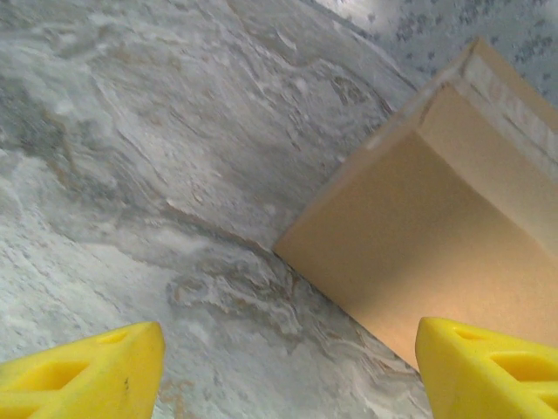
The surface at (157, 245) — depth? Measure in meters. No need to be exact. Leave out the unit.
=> 0.24
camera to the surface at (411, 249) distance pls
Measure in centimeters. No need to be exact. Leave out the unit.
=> 19
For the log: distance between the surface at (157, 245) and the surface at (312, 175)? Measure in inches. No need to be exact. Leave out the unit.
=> 6
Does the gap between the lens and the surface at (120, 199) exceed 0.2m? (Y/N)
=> Y
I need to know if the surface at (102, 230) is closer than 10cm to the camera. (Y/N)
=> N
